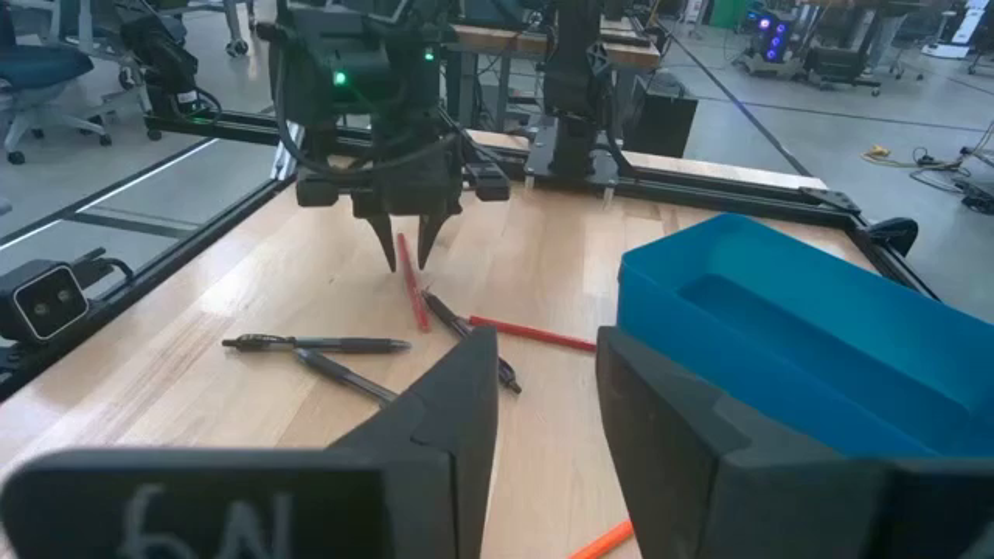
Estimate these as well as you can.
Prompt: Which way should the end effector shift to line up with the blue tray at x=836, y=350, left or right?
Response: Right.

Prompt: How far is it, along the gripper's heading, from the fingertips to the red pencil at x=508, y=328, in inches?
Response: 11.6 inches.

Prompt: how far do the fingers have to go forward to get to the blue tray at x=836, y=350
(Unit: inches)
Response: 11.8 inches.

